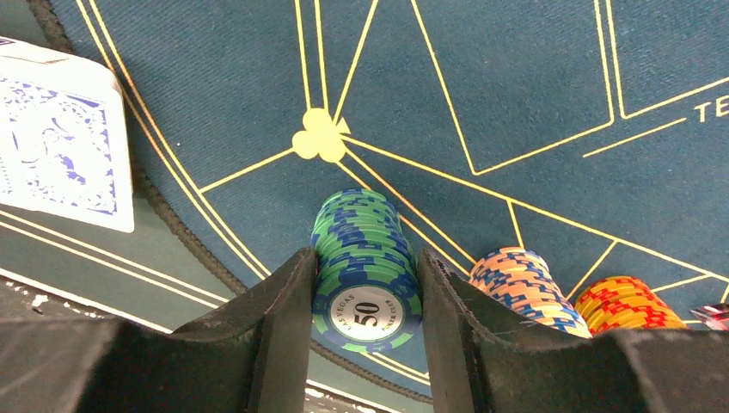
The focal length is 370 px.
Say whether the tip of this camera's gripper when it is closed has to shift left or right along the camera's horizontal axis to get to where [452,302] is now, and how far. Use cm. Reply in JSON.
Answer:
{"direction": "right", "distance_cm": 2.2}

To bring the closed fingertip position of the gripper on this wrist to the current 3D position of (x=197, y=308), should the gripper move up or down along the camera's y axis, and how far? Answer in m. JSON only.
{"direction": "down", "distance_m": 0.030}

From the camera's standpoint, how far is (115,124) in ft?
0.449

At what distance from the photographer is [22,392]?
0.030 meters

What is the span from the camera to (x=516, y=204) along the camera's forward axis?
0.171 m

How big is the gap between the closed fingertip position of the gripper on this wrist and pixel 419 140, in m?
0.061

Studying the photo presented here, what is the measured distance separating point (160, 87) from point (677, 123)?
0.693 feet

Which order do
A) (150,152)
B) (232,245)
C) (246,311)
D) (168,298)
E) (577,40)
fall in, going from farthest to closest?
(168,298), (232,245), (150,152), (577,40), (246,311)

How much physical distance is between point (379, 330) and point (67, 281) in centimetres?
18.7

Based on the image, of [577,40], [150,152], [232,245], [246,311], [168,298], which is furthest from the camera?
[168,298]

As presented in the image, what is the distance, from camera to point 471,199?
170 millimetres

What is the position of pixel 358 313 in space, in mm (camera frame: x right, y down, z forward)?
(-4, 36, 132)

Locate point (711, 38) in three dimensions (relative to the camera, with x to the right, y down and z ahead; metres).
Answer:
(0.125, -0.064, 0.136)

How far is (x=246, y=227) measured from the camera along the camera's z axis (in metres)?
0.181

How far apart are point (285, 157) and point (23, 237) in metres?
0.151

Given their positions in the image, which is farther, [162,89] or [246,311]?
[162,89]

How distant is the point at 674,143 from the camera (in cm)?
15.6

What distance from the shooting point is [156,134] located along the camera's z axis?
15.8 centimetres

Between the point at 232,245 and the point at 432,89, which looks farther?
the point at 232,245

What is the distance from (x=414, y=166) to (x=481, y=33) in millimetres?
57

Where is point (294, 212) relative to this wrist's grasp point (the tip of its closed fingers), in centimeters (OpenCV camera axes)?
(-3.4, -2.6, 2.8)

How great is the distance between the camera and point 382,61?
142 millimetres

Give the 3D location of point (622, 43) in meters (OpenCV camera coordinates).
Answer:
(0.094, -0.063, 0.137)

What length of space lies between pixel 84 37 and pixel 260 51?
67 mm

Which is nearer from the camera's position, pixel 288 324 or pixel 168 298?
pixel 288 324

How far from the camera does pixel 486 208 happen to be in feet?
0.567

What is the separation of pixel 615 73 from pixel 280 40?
129mm
